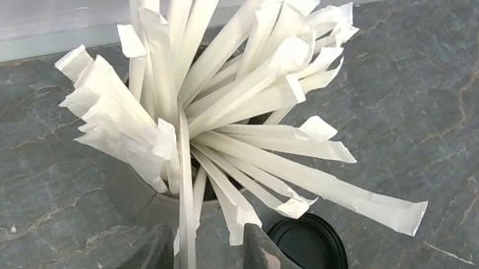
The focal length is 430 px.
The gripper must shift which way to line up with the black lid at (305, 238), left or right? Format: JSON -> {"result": "right"}
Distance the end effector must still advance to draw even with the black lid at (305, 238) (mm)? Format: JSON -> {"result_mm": 142}
